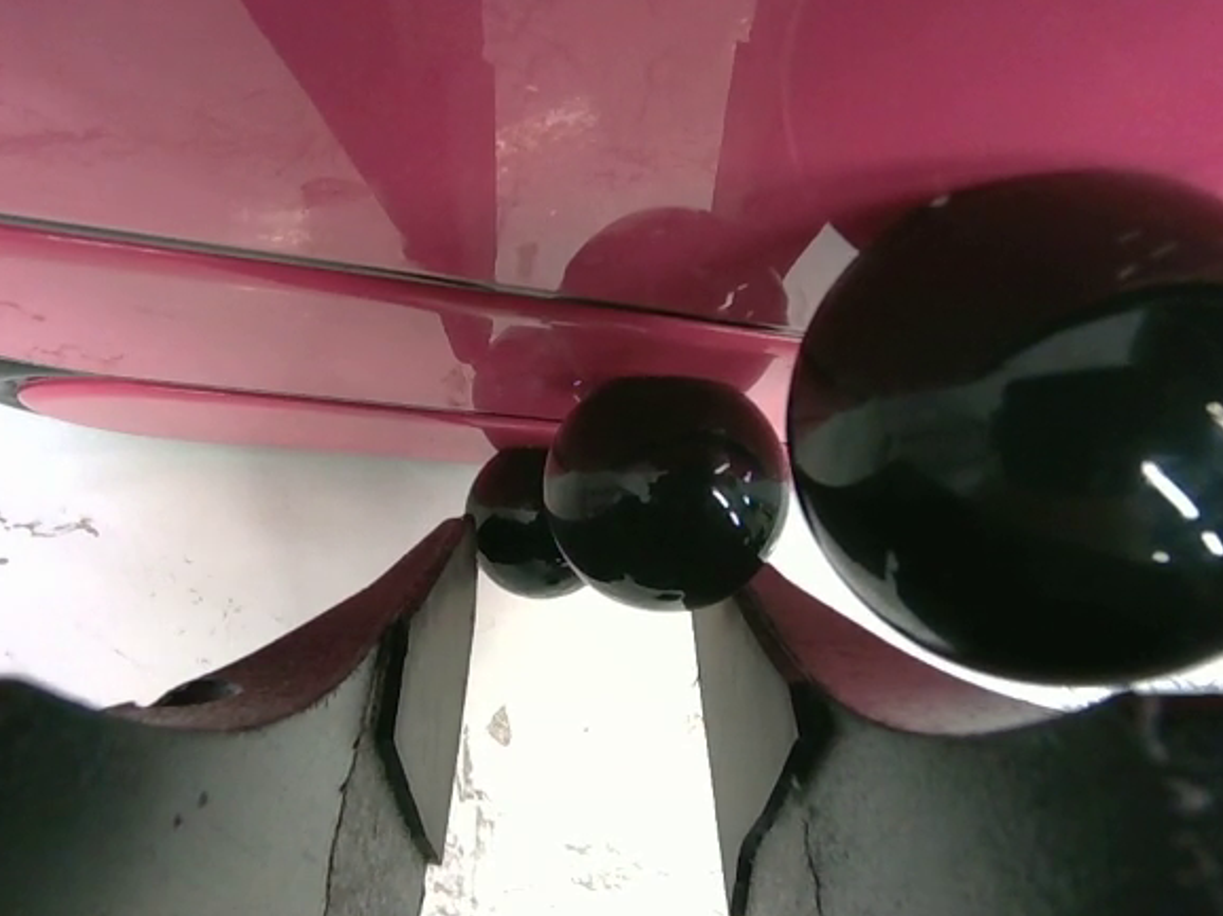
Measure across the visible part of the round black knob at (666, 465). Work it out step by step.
Real size ≈ 2.8 cm
Opposite edges: (666, 377), (666, 608)
Size in the image = 608 − 377 = 231 px
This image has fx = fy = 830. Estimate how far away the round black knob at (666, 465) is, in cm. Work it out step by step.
Distance from the camera = focal length × real size / size in the image = 830 × 2.8 / 231 = 10.1 cm
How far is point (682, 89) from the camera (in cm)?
5.5
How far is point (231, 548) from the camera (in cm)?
17.5
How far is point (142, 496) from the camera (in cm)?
17.1
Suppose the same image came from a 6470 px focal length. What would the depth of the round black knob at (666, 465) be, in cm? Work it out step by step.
Distance from the camera = focal length × real size / size in the image = 6470 × 2.8 / 231 = 78.4 cm
